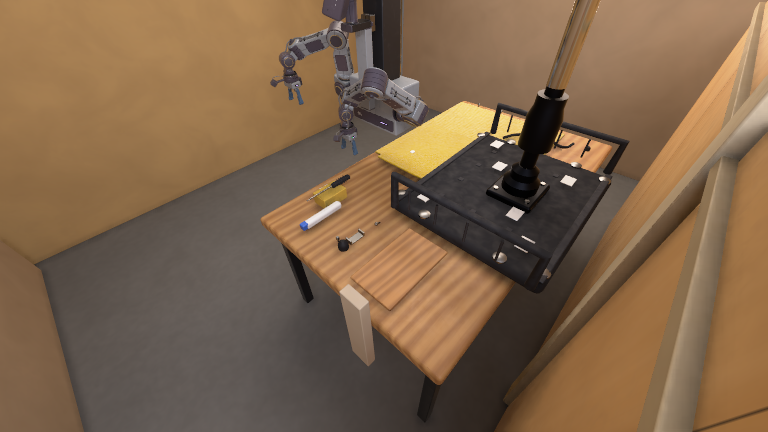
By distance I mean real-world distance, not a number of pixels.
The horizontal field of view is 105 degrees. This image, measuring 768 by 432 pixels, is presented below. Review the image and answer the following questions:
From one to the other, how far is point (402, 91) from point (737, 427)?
1.13 meters

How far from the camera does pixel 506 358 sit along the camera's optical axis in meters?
1.57

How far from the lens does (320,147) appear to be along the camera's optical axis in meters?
3.16

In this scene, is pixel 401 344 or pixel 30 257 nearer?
pixel 401 344

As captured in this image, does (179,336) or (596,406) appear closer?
(596,406)

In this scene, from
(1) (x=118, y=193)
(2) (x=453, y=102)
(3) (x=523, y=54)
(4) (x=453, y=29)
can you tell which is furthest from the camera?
(2) (x=453, y=102)

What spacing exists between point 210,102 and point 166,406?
2128mm

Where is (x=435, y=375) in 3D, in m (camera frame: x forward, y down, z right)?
(0.858, 0.459, 0.148)

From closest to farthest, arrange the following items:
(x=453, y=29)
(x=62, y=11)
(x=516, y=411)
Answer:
1. (x=516, y=411)
2. (x=62, y=11)
3. (x=453, y=29)

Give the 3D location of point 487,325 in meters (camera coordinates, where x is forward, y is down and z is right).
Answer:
(1.706, 0.626, 0.592)

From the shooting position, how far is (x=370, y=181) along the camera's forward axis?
1523mm

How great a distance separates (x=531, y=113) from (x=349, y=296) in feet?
3.00

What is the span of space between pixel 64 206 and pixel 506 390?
3.02 metres

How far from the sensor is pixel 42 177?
6.313 ft

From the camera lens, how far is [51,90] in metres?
1.78

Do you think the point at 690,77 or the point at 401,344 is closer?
the point at 401,344

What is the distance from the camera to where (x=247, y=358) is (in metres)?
1.60

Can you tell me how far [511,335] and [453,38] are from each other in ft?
9.52

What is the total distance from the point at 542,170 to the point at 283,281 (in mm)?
1648

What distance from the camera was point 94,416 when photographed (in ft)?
4.67

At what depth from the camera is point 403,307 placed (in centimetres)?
101.1

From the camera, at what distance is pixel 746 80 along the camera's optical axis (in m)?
0.70

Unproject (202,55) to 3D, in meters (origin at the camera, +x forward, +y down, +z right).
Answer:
(2.248, -1.209, -1.367)
